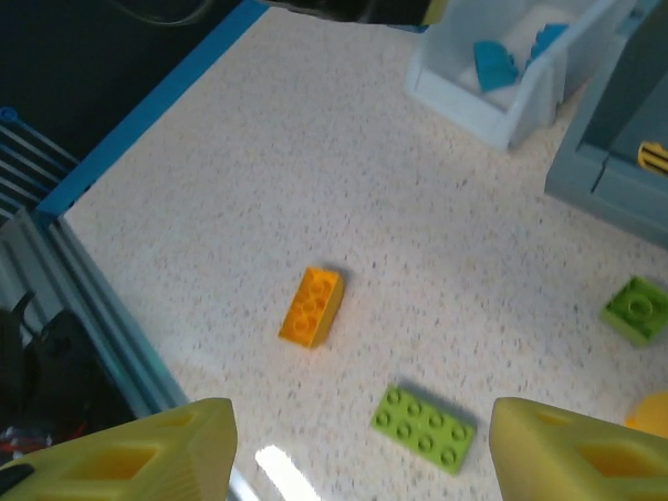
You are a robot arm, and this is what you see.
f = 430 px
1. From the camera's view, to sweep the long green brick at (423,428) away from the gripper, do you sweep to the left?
no
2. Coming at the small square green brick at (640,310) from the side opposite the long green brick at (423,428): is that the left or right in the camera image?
right
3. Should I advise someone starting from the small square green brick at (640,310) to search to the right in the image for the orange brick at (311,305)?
no
